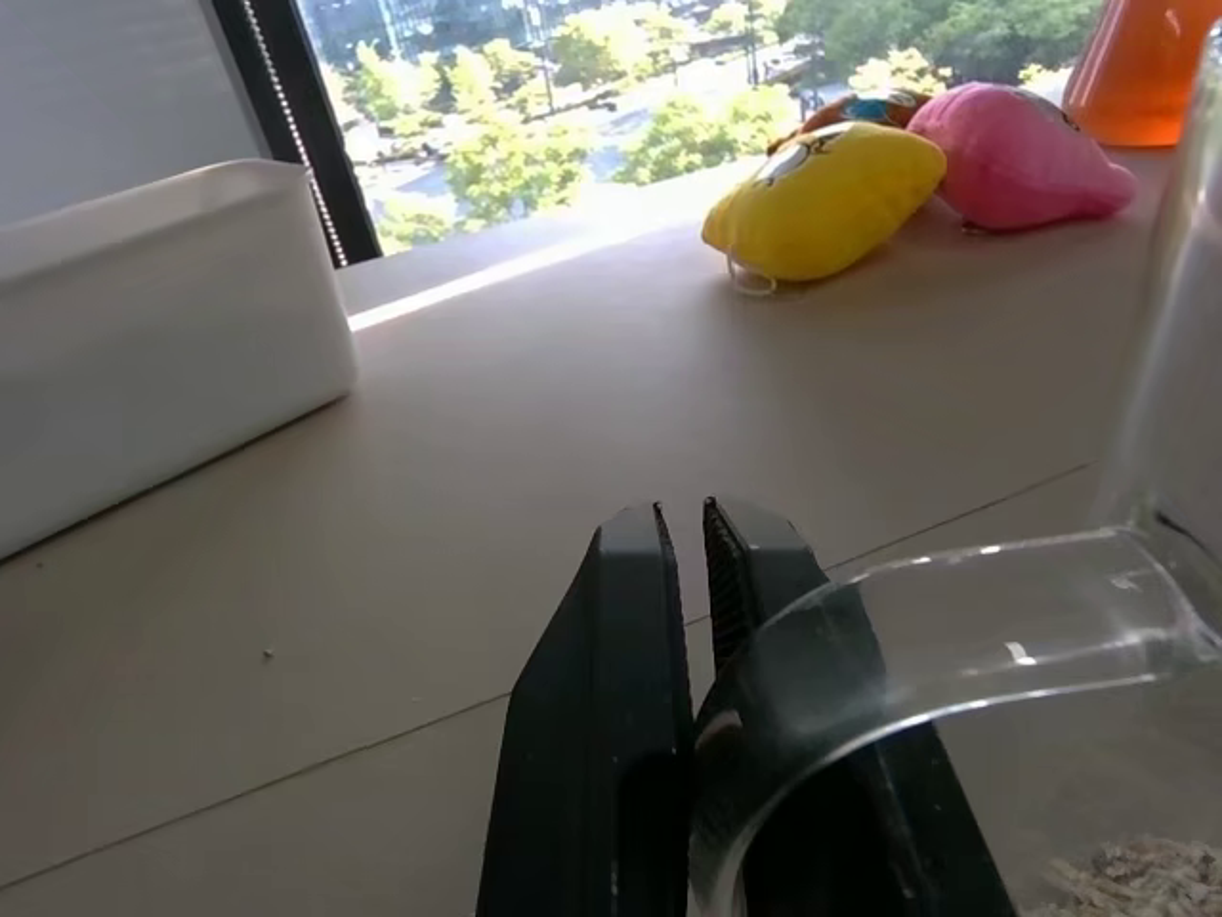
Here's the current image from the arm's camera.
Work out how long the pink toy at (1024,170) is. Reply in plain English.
7.7 centimetres.
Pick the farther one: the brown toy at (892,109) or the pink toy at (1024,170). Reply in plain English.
The brown toy is farther.
